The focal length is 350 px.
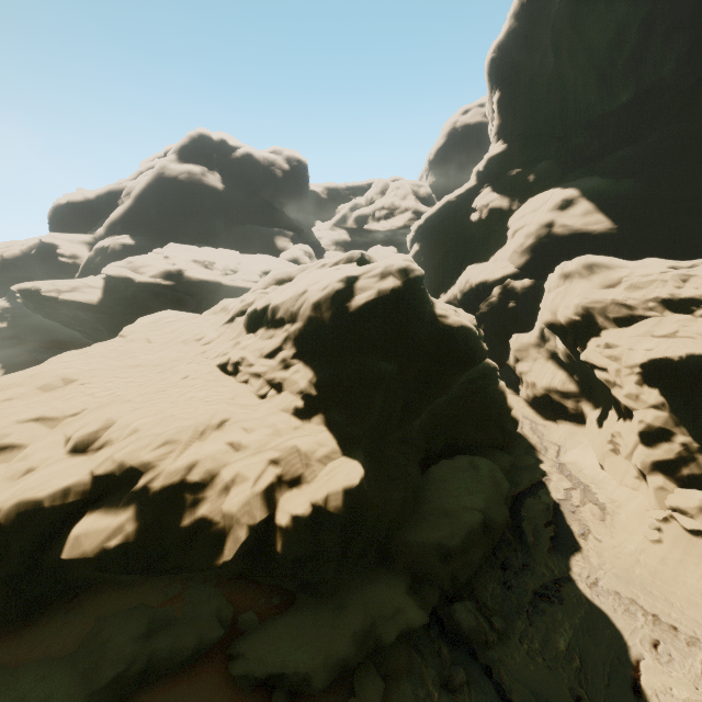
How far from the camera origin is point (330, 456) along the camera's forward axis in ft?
35.0

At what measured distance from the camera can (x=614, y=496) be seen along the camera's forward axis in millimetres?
15812

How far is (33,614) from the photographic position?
10.1 meters

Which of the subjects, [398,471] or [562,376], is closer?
[398,471]

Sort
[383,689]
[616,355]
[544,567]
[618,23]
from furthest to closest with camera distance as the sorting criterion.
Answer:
[618,23], [616,355], [544,567], [383,689]

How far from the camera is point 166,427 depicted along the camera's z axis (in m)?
10.8

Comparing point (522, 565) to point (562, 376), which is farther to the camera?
point (562, 376)

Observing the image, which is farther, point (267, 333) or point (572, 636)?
point (267, 333)

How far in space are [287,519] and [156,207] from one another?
271 ft

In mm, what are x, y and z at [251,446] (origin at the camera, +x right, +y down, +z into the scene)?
(-2983, 2884, 10547)

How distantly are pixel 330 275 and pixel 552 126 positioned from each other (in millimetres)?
39457

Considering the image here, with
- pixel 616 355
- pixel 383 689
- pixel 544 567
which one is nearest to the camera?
pixel 383 689

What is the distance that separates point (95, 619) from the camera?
9.91 metres

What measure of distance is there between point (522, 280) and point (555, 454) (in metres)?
16.4

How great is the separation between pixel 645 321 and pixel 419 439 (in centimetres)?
1367

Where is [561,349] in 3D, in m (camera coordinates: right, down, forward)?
(14.50, -0.11, 24.23)

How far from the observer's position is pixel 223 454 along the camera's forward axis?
1022 centimetres

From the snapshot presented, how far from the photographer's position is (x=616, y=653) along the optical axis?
33.0 ft

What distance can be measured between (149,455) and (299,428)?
4315 mm

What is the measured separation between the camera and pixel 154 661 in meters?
8.99

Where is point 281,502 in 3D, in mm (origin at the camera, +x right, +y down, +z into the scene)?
(-1913, 4173, 9641)

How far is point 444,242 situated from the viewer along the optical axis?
42938 mm

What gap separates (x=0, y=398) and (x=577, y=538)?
24153 millimetres
